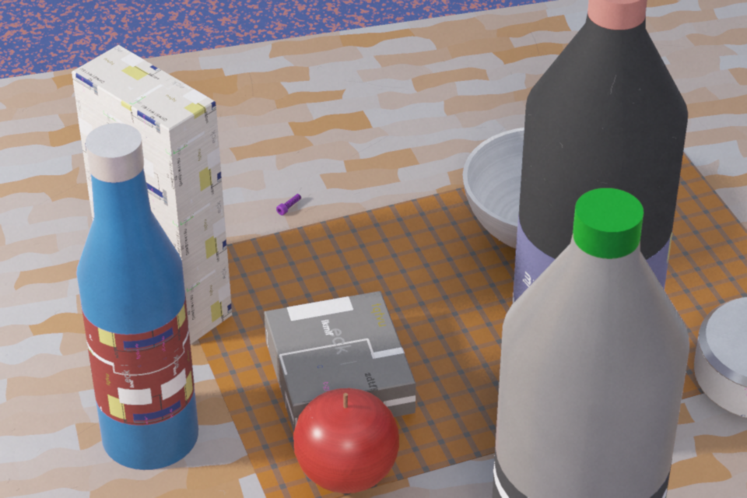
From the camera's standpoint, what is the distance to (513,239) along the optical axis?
1.213 meters

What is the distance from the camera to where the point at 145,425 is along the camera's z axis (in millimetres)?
1076

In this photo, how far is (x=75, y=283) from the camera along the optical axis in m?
1.228

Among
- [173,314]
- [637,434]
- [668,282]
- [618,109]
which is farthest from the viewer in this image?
[668,282]

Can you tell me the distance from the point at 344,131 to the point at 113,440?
0.355 metres

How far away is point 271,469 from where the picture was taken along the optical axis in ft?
3.614

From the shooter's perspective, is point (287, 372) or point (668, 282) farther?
point (668, 282)

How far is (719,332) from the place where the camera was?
1.139m

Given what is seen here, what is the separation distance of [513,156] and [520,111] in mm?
95

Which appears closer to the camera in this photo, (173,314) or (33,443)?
(173,314)

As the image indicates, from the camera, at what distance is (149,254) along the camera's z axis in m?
1.006

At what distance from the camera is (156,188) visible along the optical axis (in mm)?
1109

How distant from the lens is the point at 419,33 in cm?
144.7

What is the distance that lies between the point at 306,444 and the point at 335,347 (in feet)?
0.321

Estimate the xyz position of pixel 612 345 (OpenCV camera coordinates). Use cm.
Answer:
(10.8, 4.3, 81.7)

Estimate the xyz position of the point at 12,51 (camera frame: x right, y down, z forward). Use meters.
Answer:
(-0.552, -0.301, 2.770)

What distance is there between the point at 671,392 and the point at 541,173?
0.610 ft
